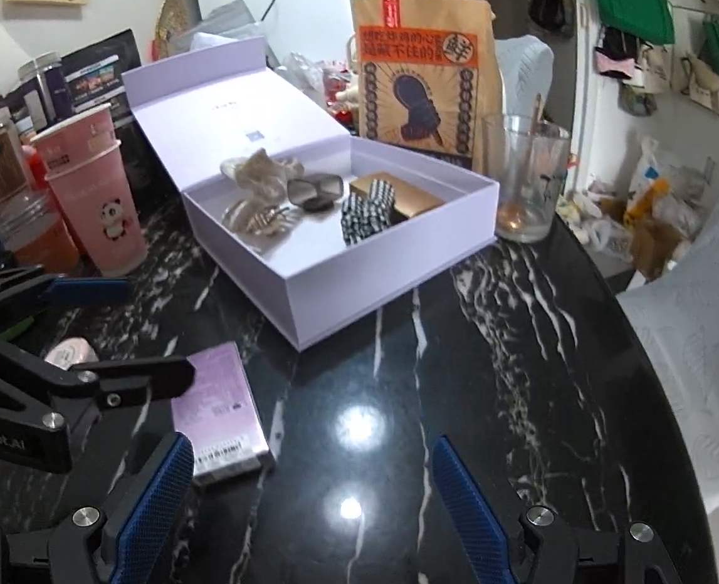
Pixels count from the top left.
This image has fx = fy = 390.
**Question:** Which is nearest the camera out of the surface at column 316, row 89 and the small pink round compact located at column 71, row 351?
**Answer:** The small pink round compact located at column 71, row 351.

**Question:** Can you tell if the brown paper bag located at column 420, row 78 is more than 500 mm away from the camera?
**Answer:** No.

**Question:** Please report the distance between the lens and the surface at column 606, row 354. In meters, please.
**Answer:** 0.238 m.

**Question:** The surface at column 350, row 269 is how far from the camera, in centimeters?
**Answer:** 25.4 cm.

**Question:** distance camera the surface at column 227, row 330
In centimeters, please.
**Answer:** 28.0 cm.

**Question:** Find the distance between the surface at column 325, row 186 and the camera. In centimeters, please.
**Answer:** 39.6 cm.

